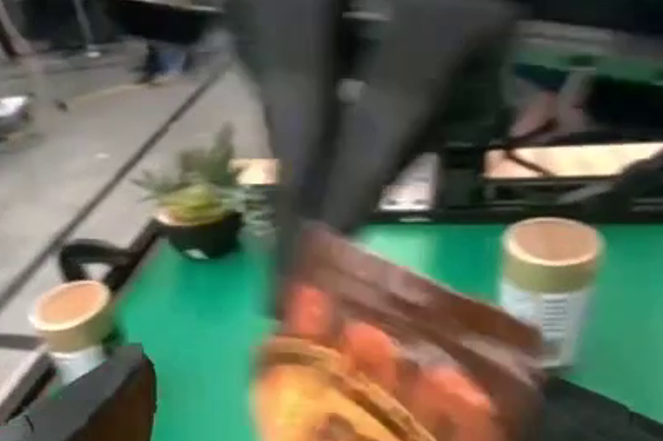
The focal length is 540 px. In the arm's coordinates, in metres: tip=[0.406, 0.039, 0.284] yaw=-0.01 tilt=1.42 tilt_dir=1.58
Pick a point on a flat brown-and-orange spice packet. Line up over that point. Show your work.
Flat brown-and-orange spice packet: at (393, 423)
Spot straight below the gripper: (312, 427)
Error right in the image ~ 0.016 m
Error up in the image ~ -0.009 m
Image right, in the arm's axes = (cos(yaw), sin(yaw)) = (cos(-0.01), sin(-0.01)) = (1.000, -0.010)
Image up, in the arm's axes = (-sin(yaw), cos(yaw)) = (0.010, 1.000)
Move = error right * image right + error up * image up = 0.016 * (1.000, -0.010) + (-0.009) * (0.010, 1.000) = (0.016, -0.009) m
Target = tip + move = (0.406, 0.039) + (0.016, -0.009) = (0.422, 0.030) m
Distance to move = sqrt(0.016**2 + (-0.009)**2) = 0.018 m
Lined up before the move (within 0.02 m)? 0.018 < 0.02, so yes
